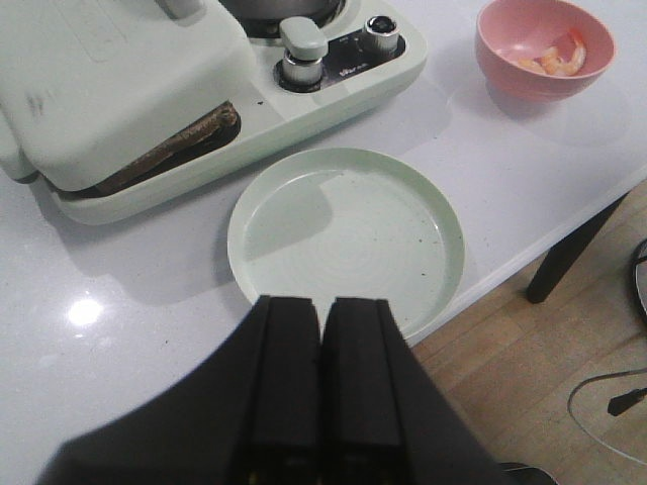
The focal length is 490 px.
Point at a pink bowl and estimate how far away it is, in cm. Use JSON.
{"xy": [516, 29], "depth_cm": 53.7}
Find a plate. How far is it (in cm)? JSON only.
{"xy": [334, 222], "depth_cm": 41.0}
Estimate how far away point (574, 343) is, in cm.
121.5
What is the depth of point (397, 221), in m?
0.415
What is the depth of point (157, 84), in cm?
32.3
